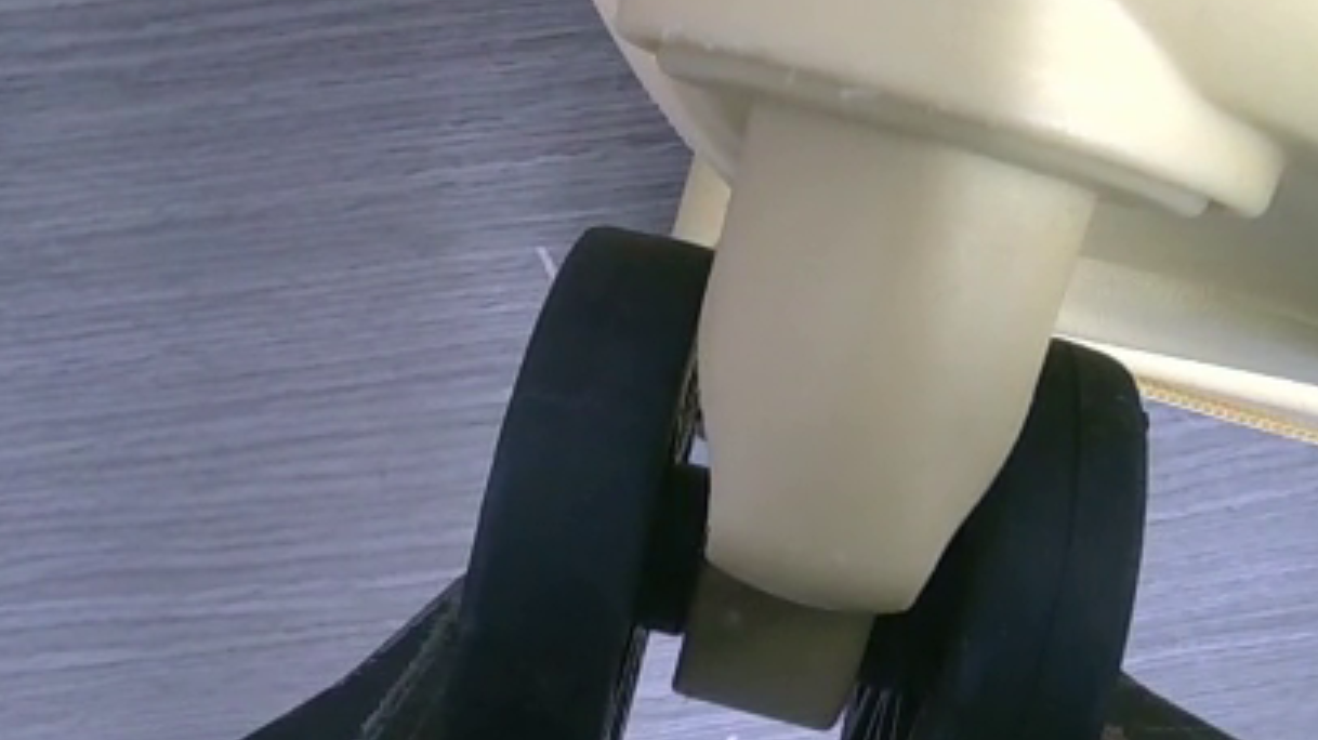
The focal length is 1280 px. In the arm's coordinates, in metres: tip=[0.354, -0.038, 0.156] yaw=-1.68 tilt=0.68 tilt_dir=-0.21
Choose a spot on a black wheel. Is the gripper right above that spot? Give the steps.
Black wheel: at (972, 725)
Going straight down, the gripper lands at: (746, 604)
Offset right in the picture ≈ 0.013 m
Offset up in the picture ≈ 0.006 m (measured in the arm's xy plane; from this camera angle, the point appears below the landing spot)
Picture right, in the arm's axes = (cos(yaw), sin(yaw)) = (cos(-1.68), sin(-1.68)) = (-0.109, -0.994)
Picture up, in the arm's axes = (-sin(yaw), cos(yaw)) = (0.994, -0.109)
Move = offset right · picture right + offset up · picture up = 0.013 · (-0.109, -0.994) + 0.006 · (0.994, -0.109) = (0.005, -0.014) m
Target = tip + move = (0.354, -0.038) + (0.005, -0.014) = (0.359, -0.052) m
Distance to move = √(0.005² + (-0.014)²) = 0.015 m
Lined up (within 0.02 m)? 0.015 < 0.02, so yes
